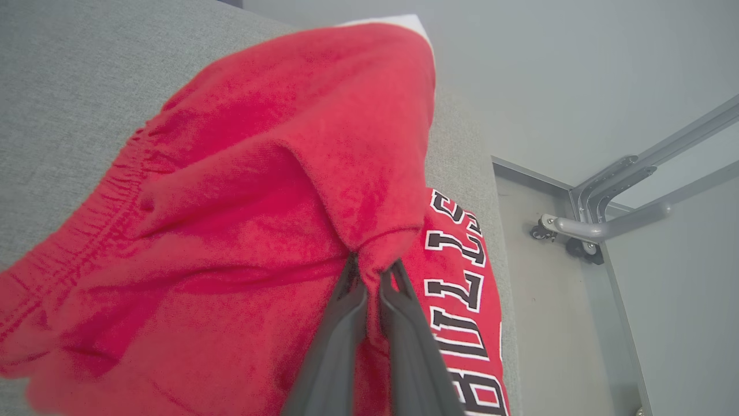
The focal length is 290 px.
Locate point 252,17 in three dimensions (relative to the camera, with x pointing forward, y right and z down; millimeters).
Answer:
(272, -114, -211)

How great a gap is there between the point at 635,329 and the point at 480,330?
0.70 meters

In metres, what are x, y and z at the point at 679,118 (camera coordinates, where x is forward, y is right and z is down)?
(0.574, 0.672, -0.247)

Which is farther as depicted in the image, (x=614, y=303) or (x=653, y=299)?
(x=614, y=303)

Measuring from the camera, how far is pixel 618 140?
2.125ft

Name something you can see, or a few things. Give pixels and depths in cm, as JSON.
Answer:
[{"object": "red cloth", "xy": [462, 312], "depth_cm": 17.8}]

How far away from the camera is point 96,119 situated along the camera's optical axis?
169 millimetres

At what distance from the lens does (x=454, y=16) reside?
48.4 cm

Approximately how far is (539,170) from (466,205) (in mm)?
668

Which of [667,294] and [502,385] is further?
[667,294]

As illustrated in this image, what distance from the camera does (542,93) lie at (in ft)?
1.91

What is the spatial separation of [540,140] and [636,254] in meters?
0.36

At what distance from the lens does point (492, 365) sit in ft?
0.56

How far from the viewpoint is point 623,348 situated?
684mm

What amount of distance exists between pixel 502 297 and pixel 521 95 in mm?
554

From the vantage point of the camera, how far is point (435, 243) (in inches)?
6.96

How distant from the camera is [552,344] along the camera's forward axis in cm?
63.1

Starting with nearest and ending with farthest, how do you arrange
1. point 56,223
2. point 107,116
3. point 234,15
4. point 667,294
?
point 56,223, point 107,116, point 234,15, point 667,294
